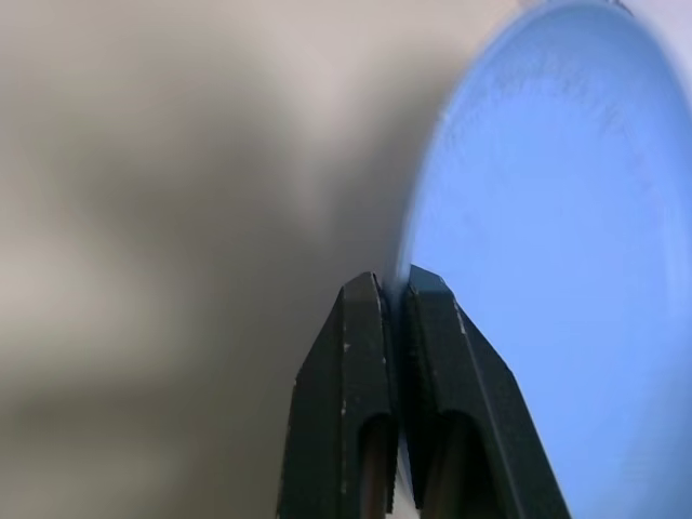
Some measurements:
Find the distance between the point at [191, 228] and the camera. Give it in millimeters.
116 millimeters
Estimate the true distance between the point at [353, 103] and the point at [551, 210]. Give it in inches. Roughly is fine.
3 inches
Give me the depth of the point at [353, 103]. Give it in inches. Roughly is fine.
7 inches
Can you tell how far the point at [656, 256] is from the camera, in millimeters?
191 millimeters
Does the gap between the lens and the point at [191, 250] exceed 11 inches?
no
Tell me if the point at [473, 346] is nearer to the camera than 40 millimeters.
no
